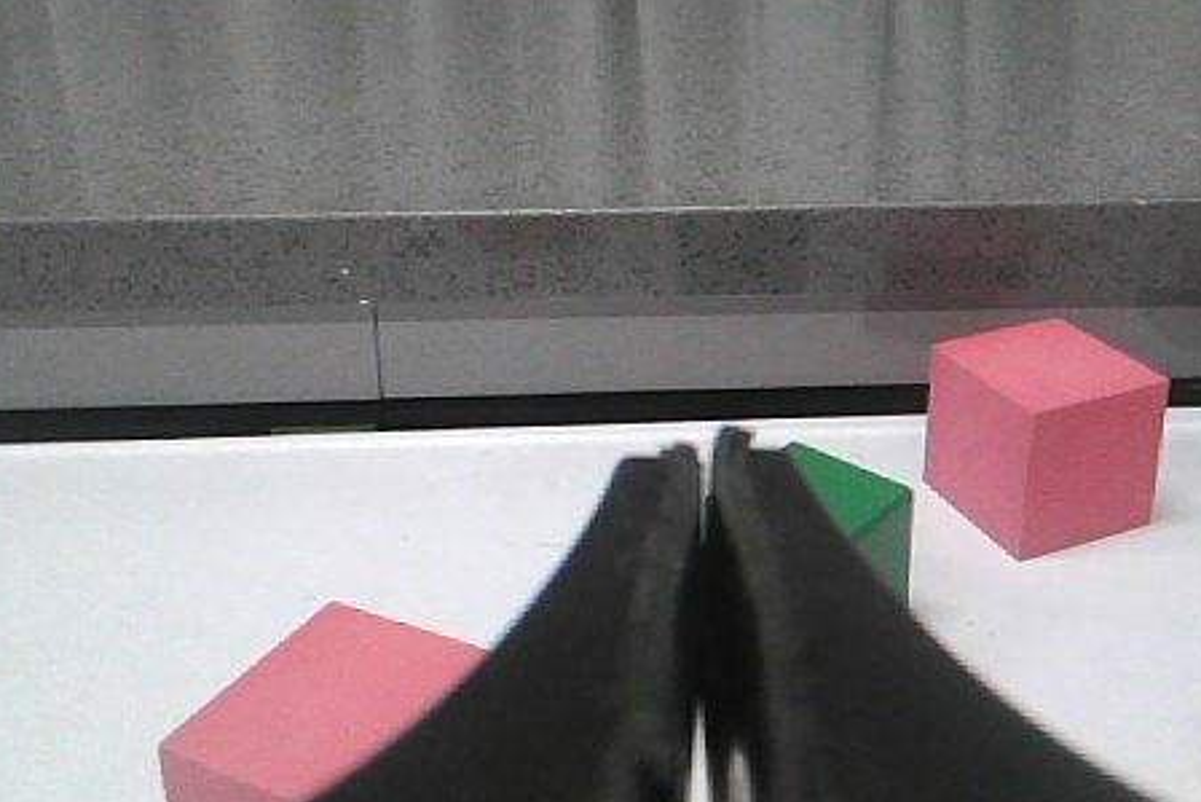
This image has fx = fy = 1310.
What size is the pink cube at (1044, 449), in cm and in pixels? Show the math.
Physical span ≈ 9.2 cm
Edge pixels: (1039, 555), (1052, 319)
Span in pixels = √((1052 − 1039)² + (555 − 319)²) = 236 px
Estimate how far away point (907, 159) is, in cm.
60.2
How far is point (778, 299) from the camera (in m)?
0.556
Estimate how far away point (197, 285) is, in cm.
53.5
